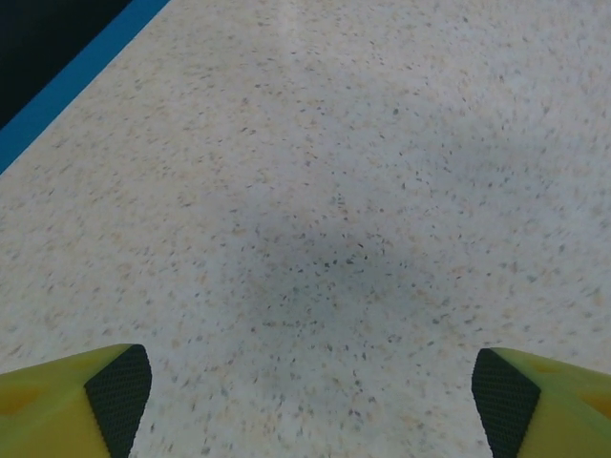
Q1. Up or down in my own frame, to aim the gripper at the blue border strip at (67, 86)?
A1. up

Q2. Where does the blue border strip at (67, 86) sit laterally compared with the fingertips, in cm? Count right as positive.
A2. -19.3

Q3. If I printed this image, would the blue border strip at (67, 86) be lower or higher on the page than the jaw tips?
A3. Higher

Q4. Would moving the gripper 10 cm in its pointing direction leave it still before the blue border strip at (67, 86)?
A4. Yep

